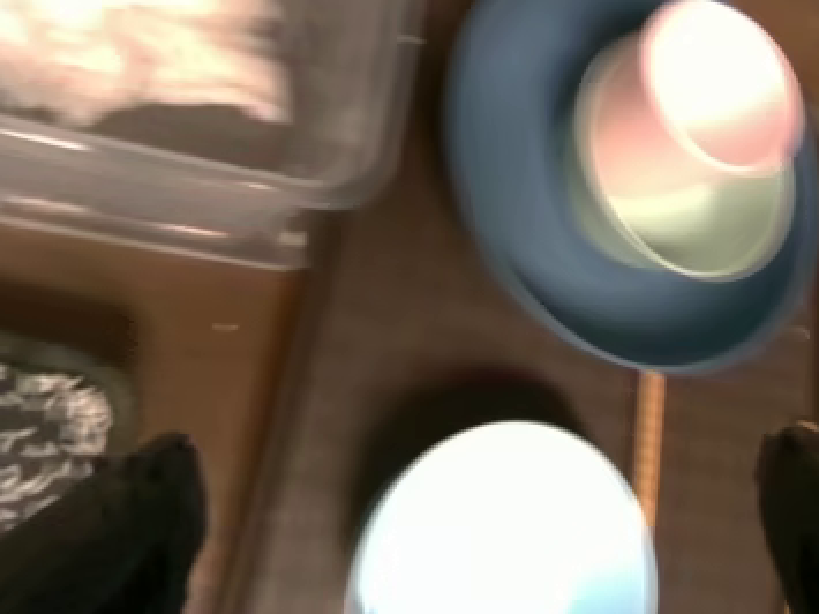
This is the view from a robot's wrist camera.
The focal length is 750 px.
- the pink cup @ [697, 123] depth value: 12.5in.
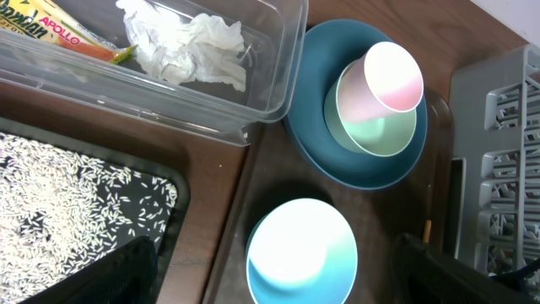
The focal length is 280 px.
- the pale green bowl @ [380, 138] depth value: 13.7in.
